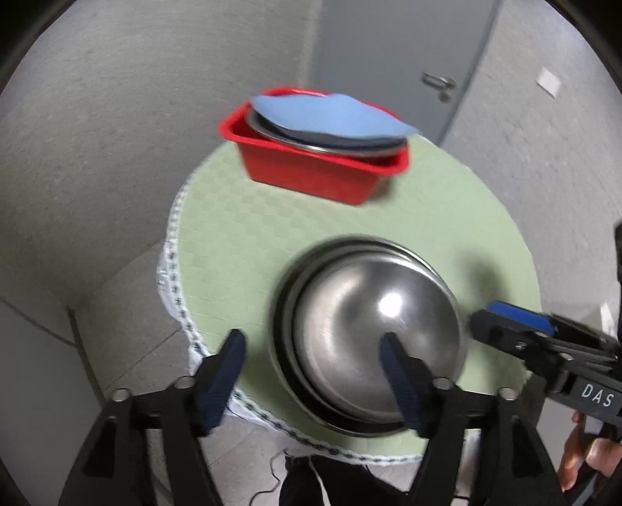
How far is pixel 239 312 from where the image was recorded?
0.204 meters

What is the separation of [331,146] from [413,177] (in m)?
0.228

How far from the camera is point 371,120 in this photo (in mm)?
277

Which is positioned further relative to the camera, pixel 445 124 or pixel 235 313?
pixel 445 124

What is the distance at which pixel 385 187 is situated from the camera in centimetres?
34.1

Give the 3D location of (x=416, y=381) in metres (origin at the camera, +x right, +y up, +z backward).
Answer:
(0.037, -0.041, -0.070)

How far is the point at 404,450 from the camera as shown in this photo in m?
0.171

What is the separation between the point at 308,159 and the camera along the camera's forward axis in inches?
9.12

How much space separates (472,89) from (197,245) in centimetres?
87.7

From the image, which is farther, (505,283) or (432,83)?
(432,83)

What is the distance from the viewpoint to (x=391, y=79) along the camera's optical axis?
681 millimetres

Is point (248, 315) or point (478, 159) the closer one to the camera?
point (248, 315)

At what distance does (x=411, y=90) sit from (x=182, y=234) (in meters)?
0.900

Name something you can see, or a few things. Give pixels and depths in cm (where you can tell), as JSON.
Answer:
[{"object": "round green table", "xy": [233, 233], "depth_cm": 24.9}, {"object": "steel bowl", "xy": [369, 331]}, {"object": "blue plate", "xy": [331, 113], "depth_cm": 29.9}, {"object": "door", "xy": [388, 46]}, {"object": "red tub", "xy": [311, 171], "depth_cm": 25.0}]

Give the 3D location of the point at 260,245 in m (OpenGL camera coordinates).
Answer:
(-0.051, 0.019, -0.247)

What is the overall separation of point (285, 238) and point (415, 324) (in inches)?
6.15

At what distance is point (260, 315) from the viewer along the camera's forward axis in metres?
0.207

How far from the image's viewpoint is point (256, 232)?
25.5 cm
